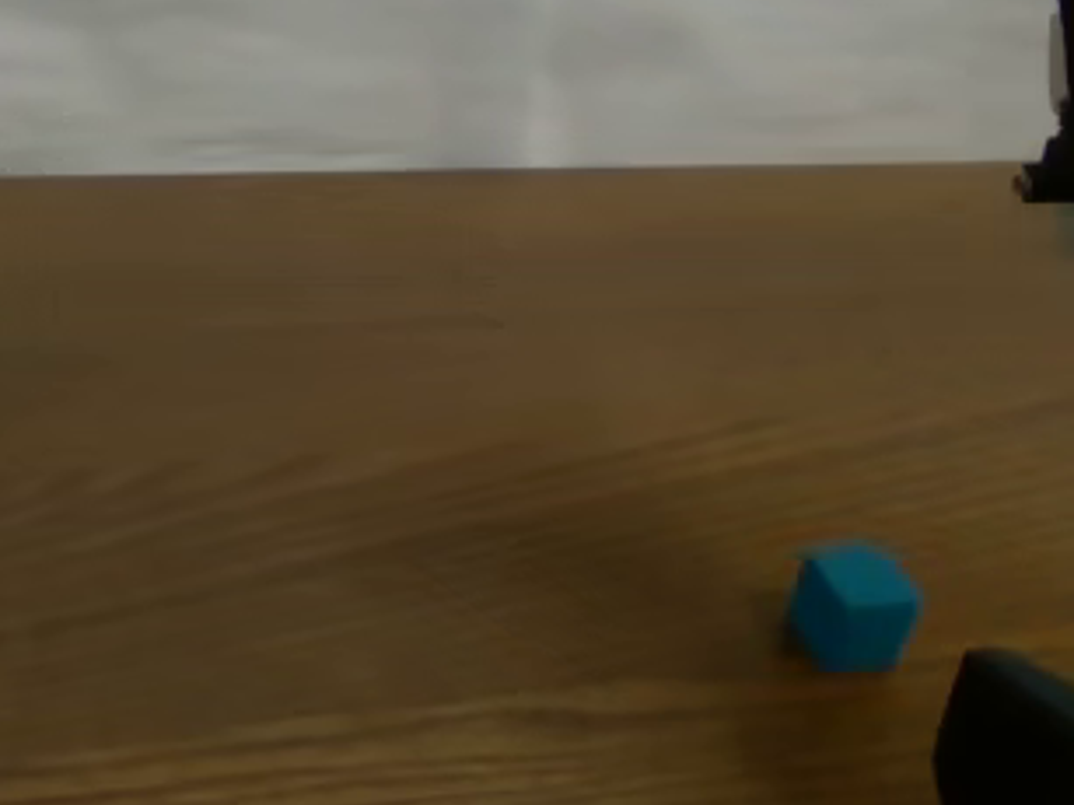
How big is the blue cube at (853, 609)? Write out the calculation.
Physical size ≈ 3.8 cm
Opposite edges: (853, 544), (853, 670)
Size in the image = 670 − 544 = 126 px
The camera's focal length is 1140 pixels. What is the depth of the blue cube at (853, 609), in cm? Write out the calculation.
Depth = focal length × physical size / size in the image = 1140 × 3.8 / 126 = 34.4 cm
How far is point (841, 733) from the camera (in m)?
0.326
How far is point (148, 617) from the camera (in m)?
0.343
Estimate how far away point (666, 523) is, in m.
0.403
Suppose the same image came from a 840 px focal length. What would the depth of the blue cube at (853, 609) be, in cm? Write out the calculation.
Depth = focal length × physical size / size in the image = 840 × 3.8 / 126 = 25.3 cm
